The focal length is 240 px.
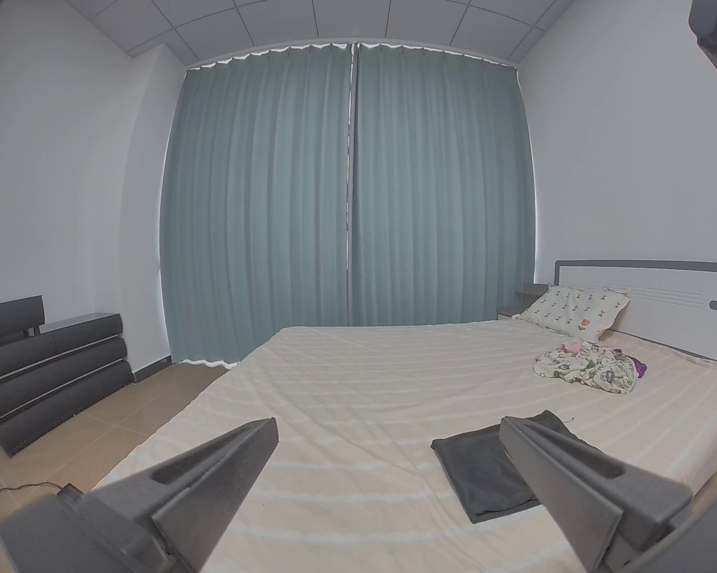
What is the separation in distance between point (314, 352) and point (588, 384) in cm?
107.4

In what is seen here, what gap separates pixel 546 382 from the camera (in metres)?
0.627

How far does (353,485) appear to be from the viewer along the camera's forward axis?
338 millimetres

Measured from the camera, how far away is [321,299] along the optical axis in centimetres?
186.6

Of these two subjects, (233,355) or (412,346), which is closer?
(412,346)

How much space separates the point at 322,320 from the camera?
73.79 inches

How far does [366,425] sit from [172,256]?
7.188 ft

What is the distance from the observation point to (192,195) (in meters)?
1.837

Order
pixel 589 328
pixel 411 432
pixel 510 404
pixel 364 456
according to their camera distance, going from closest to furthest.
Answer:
pixel 364 456
pixel 411 432
pixel 510 404
pixel 589 328

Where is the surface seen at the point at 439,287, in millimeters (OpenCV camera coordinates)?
(638, 5, 1878)

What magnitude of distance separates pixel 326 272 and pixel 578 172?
6.656 feet

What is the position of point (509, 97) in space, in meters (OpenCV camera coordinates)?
(1.368, -1.848, 1.728)

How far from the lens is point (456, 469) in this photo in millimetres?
334

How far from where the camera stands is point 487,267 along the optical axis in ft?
6.152

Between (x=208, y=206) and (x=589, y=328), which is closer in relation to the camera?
(x=589, y=328)

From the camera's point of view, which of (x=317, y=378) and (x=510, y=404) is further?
(x=317, y=378)

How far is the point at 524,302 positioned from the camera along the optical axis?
185.0 cm

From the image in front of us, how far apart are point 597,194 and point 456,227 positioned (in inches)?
42.45

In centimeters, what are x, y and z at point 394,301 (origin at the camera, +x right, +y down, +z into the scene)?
(27.6, 11.4, 187.9)

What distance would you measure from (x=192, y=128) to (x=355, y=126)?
4.868 feet

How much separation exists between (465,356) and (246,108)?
248.4 cm

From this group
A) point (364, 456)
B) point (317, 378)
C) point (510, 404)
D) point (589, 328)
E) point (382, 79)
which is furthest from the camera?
point (382, 79)

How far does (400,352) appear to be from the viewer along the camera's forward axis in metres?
1.052
